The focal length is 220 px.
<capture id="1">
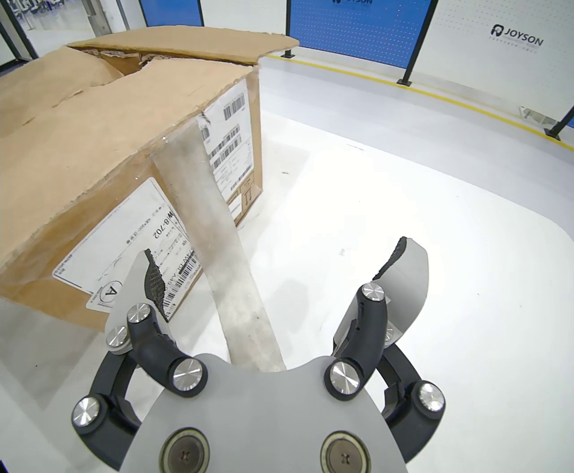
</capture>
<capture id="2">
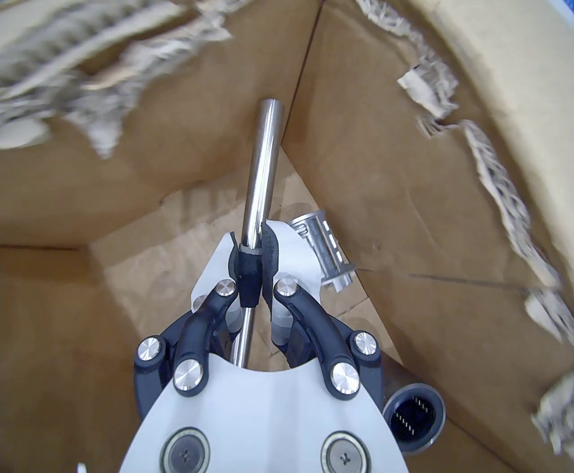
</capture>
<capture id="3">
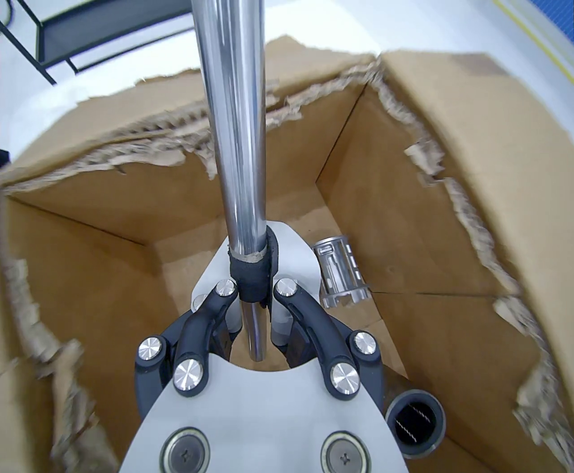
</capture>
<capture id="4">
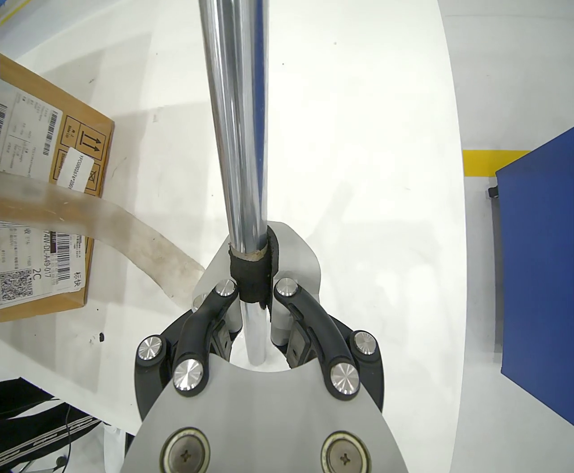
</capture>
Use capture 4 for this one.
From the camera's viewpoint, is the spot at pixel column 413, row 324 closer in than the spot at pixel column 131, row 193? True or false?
true
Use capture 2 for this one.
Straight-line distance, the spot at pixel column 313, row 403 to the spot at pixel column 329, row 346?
Straight line: 0.02 m.
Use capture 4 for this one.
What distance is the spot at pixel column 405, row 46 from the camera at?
That's 0.17 m.
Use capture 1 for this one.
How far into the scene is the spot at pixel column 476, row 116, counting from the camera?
Its depth is about 1.74 m.
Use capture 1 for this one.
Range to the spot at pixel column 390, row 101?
Estimated at 1.85 m.
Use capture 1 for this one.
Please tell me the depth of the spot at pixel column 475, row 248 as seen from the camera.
Somewhere near 0.26 m.
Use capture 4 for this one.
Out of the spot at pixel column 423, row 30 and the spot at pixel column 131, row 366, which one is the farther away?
I'd go with the spot at pixel column 131, row 366.
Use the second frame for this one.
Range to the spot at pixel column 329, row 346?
That's 0.08 m.
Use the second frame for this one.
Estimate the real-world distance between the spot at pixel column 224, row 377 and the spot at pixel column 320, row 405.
About 0.04 m.
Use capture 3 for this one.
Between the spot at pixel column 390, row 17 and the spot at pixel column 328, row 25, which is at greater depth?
The spot at pixel column 390, row 17 is more distant.
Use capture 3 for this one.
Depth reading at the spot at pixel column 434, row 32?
Depth: 1.27 m.
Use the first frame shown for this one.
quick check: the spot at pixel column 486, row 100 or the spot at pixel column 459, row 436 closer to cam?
The spot at pixel column 459, row 436.
